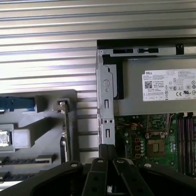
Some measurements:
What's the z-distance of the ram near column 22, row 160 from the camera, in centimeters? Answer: Roughly 36.2 cm
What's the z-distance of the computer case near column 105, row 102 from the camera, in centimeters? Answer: Roughly 20.8 cm
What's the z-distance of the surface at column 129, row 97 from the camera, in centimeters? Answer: Roughly 22.3 cm
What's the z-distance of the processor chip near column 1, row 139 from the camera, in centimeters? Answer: Roughly 35.6 cm
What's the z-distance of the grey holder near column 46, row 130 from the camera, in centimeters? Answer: Roughly 34.5 cm
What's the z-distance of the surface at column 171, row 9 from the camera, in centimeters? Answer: Roughly 37.5 cm
